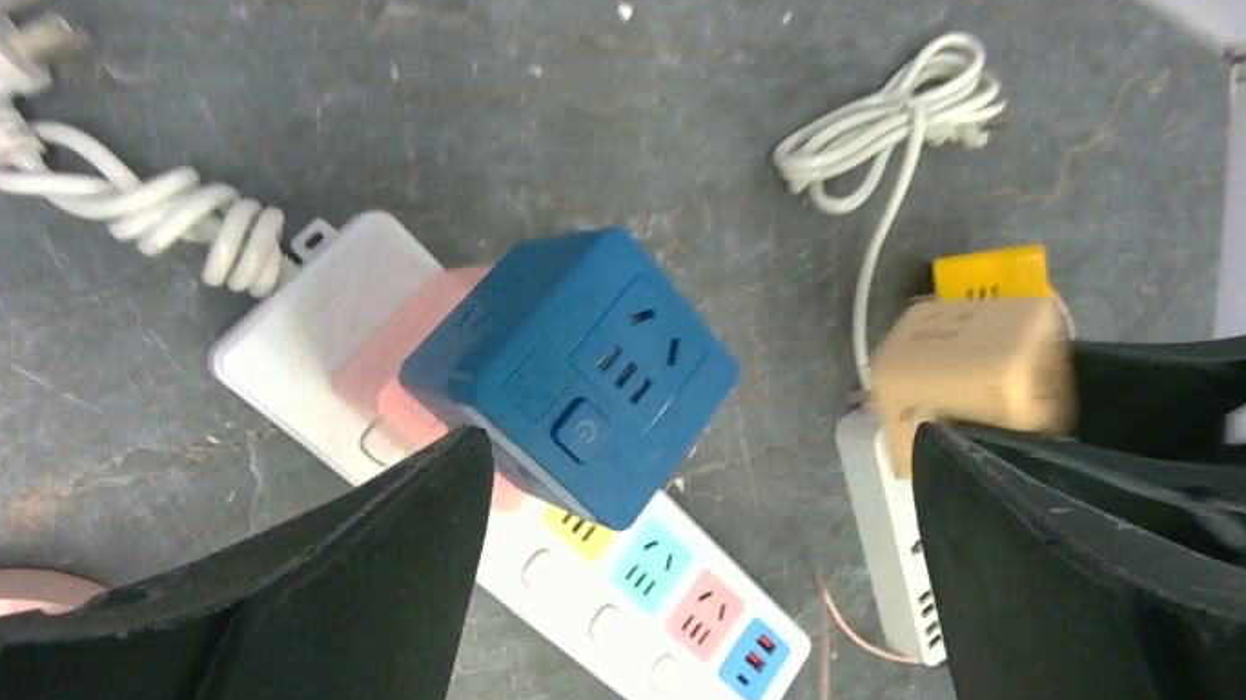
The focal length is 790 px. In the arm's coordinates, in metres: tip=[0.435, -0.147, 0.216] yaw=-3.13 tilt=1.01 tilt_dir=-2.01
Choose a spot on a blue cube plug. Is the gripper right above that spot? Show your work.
Blue cube plug: at (574, 360)
Spot straight below the gripper: (576, 417)
Gap right in the picture ≈ 0.000 m
Gap up in the picture ≈ 0.014 m
Picture right, in the arm's axes = (cos(yaw), sin(yaw)) = (cos(-3.13), sin(-3.13)) = (-1.000, -0.012)
Picture up, in the arm's axes = (-sin(yaw), cos(yaw)) = (0.012, -1.000)
Move = gap right * picture right + gap up * picture up = 0.000 * (-1.000, -0.012) + 0.014 * (0.012, -1.000) = (0.000, -0.014) m
Target = tip + move = (0.435, -0.147) + (0.000, -0.014) = (0.435, -0.161) m
Length of the move = sqrt(0.000^2 + (-0.014)^2) = 0.014 m
Lined up (within 0.02 m)? 0.014 < 0.02, so yes
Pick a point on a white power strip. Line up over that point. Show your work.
White power strip: at (891, 587)
Spot straight below the gripper: (576, 417)
Gap right in the picture ≈ 0.265 m
Gap up in the picture ≈ -0.132 m
Picture right, in the arm's axes = (cos(yaw), sin(yaw)) = (cos(-3.13), sin(-3.13)) = (-1.000, -0.012)
Picture up, in the arm's axes = (-sin(yaw), cos(yaw)) = (0.012, -1.000)
Move = gap right * picture right + gap up * picture up = 0.265 * (-1.000, -0.012) + (-0.132) * (0.012, -1.000) = (-0.267, 0.129) m
Target = tip + move = (0.435, -0.147) + (-0.267, 0.129) = (0.168, -0.018) m
Length of the move = sqrt((-0.267)^2 + 0.129^2) = 0.297 m
Lined up before the move (within 0.02 m)? 0.297 >= 0.02, so no
